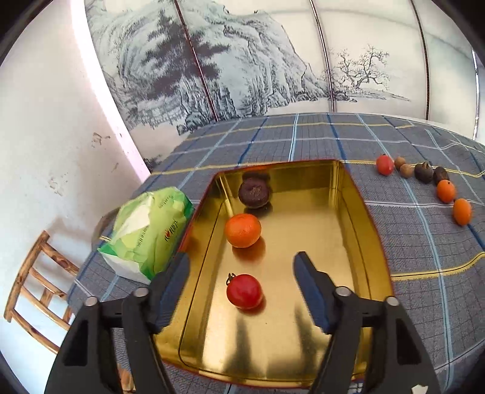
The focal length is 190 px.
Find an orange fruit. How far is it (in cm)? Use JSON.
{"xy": [243, 227], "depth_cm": 19.0}
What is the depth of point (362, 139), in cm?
33.8
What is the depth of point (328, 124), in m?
0.43
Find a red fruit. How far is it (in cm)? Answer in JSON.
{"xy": [243, 292], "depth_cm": 14.4}
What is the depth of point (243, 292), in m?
0.14
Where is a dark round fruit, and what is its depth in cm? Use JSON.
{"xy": [253, 193], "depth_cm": 24.0}
